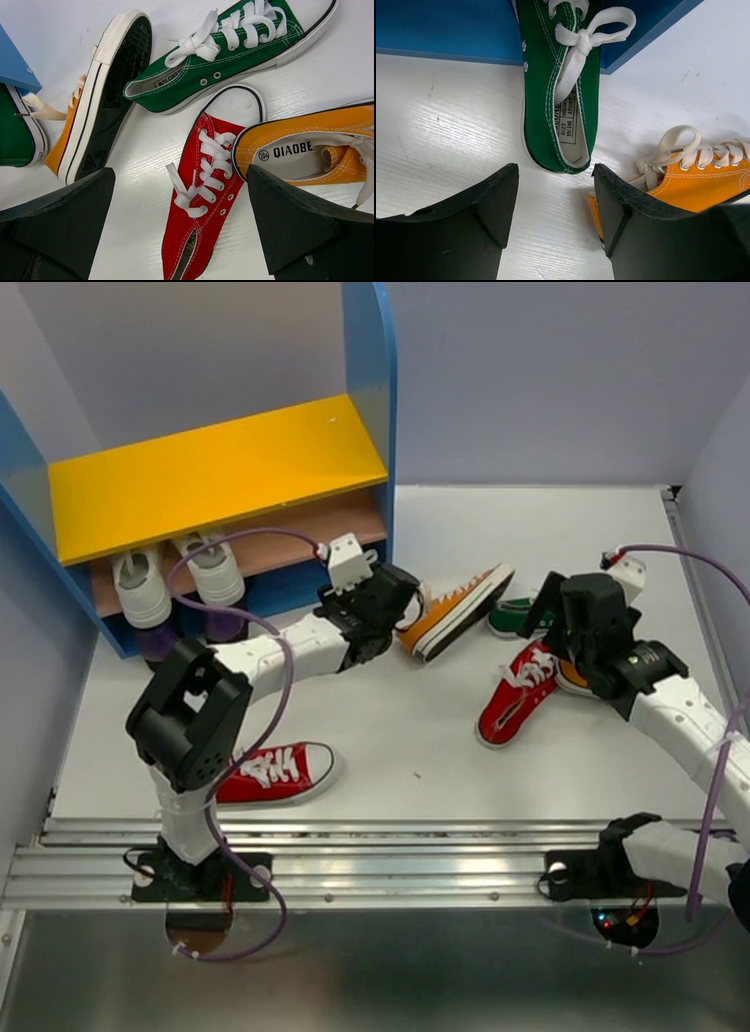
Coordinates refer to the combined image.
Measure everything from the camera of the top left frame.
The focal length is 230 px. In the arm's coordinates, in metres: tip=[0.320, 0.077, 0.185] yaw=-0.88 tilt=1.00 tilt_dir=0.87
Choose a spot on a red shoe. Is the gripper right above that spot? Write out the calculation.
Red shoe: pixel (202, 192)
Where the gripper would land: (210, 168)
Gap right in the picture ≈ -0.008 m
Gap up in the picture ≈ -0.023 m
Picture right, in the arm's axes = (cos(yaw), sin(yaw)) = (cos(-0.88), sin(-0.88)) = (0.637, -0.771)
Picture up, in the arm's axes = (-sin(yaw), cos(yaw)) = (0.771, 0.637)
Move = gap right × picture right + gap up × picture up = -0.008 × (0.637, -0.771) + (-0.023) × (0.771, 0.637) = (-0.023, -0.008) m
Target = tip + move = (0.320, 0.077) + (-0.023, -0.008) = (0.297, 0.069) m
Distance to move = √((-0.023)² + (-0.008)²) = 0.024 m
Lined up (within 0.02 m)? 0.024 ≥ 0.02, so no
